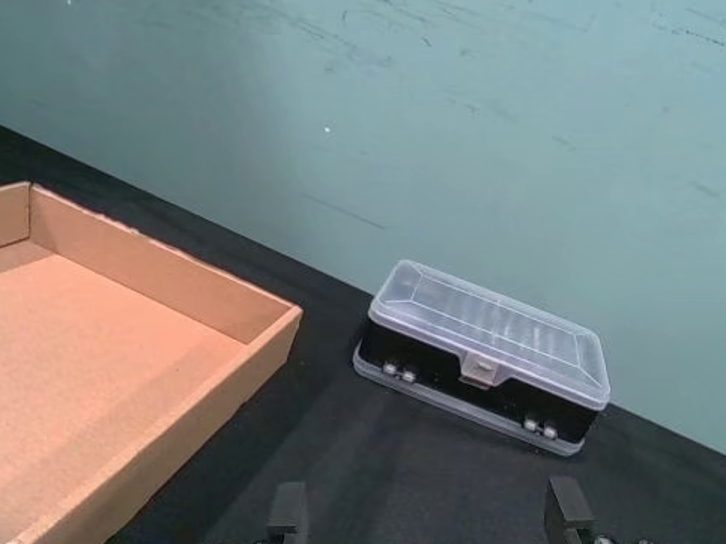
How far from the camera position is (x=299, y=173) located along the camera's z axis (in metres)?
0.771

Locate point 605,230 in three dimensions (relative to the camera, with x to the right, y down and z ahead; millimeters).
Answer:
(270, -46, 652)

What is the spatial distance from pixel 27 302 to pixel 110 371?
75 millimetres

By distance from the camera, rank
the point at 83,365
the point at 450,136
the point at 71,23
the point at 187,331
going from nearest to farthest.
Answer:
1. the point at 83,365
2. the point at 187,331
3. the point at 450,136
4. the point at 71,23

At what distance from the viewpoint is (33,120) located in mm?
908

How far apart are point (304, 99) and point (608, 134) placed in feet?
1.164

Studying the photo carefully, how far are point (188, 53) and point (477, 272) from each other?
46.1 cm

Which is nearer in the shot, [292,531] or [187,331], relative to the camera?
[292,531]

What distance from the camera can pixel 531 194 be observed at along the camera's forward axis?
67.0 centimetres

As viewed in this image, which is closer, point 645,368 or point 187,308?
point 187,308

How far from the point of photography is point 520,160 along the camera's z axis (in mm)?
663

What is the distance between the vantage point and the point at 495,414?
36.6 centimetres

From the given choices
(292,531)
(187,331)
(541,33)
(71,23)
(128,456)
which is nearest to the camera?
(292,531)

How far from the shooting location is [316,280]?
47.4 centimetres

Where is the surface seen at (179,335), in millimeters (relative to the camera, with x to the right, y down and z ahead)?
(-110, 39, 358)

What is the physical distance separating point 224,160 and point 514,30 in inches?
15.82

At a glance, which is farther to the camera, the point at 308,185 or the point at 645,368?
the point at 308,185

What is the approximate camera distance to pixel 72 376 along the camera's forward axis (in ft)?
0.987

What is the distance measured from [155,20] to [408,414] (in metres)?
0.653

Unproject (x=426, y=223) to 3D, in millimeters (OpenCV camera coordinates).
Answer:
(78, -60, 729)

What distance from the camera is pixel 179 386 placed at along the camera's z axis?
0.319 meters

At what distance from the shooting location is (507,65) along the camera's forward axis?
0.637m

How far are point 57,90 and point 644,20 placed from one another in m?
0.771
